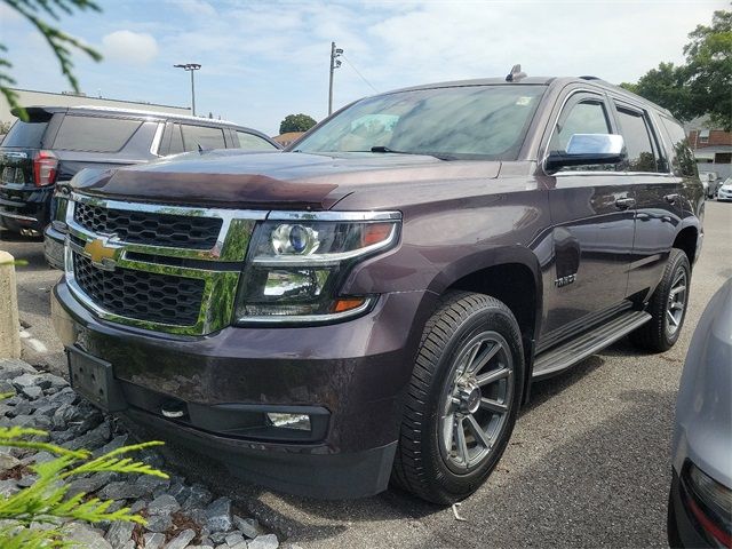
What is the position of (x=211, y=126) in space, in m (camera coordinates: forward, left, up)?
(8.12, 2.15, 2.05)

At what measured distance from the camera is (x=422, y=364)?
2164 mm

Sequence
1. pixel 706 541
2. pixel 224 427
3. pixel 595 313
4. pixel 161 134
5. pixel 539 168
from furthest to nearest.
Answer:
pixel 161 134 > pixel 595 313 > pixel 539 168 > pixel 224 427 > pixel 706 541

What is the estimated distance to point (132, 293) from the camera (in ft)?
7.42

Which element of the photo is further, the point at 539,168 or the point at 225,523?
the point at 539,168

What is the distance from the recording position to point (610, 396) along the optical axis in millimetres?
3758

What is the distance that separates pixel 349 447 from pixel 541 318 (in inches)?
52.1

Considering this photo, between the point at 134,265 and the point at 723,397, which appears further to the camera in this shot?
the point at 134,265

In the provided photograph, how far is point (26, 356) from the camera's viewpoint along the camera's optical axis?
4141mm

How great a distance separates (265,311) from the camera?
1.98 metres

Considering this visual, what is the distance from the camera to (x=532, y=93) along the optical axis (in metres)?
3.24

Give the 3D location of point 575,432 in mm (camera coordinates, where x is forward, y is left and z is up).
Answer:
(3217, -1152, -870)

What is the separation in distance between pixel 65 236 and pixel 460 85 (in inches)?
95.8

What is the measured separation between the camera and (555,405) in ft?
11.8

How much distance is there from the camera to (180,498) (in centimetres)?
243

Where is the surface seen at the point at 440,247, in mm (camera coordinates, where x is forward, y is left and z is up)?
(2209, -282, 101)

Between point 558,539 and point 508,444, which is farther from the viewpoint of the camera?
point 508,444

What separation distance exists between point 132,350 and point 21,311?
3848mm

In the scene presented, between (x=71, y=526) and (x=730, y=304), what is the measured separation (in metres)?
2.10

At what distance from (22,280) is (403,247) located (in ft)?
19.3

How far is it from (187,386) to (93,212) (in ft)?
3.31

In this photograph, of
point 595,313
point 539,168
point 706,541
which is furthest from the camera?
point 595,313

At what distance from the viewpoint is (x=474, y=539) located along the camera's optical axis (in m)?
2.28
